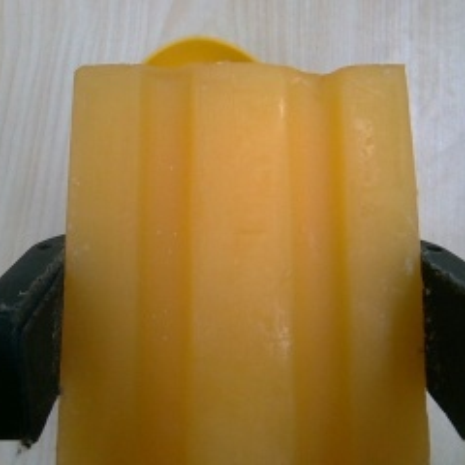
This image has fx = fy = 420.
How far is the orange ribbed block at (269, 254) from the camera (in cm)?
8.0
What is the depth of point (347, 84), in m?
0.08
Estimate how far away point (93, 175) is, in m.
0.08
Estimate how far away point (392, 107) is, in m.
0.08
